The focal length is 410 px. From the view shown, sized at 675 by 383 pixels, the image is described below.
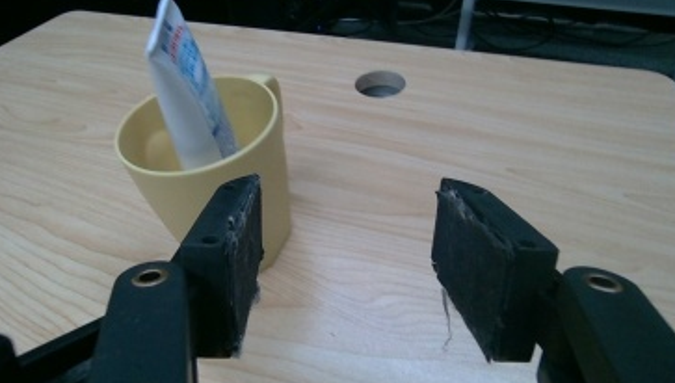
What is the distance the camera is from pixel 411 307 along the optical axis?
0.237m

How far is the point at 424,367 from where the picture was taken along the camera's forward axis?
0.698ft

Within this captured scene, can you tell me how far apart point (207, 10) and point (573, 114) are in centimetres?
143.9

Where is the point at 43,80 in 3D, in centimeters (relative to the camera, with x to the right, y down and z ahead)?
(-35.5, -13.4, 46.7)

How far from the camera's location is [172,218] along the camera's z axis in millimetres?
208

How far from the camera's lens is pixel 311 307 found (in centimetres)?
24.0

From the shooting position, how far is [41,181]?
33.8cm

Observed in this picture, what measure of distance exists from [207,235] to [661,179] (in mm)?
332

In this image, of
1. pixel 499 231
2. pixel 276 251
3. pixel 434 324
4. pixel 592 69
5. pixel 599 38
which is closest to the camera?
pixel 499 231

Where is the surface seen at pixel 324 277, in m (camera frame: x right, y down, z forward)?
(-0.008, 0.054, 0.254)

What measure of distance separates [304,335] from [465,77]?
0.296 m

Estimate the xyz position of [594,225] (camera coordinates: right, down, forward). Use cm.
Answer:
(16.5, 2.2, 26.8)

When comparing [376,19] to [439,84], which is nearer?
[439,84]

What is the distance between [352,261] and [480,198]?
0.575ft

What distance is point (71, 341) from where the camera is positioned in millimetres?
61

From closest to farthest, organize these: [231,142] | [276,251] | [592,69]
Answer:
[231,142], [276,251], [592,69]

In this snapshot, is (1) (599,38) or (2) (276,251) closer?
(2) (276,251)

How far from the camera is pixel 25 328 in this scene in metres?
0.241

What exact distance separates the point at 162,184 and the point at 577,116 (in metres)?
0.331

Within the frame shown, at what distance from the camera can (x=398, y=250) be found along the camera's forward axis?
0.867 feet

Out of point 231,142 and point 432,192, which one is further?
point 432,192

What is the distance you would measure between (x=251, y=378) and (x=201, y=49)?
409mm

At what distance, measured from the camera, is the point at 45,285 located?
10.34 inches
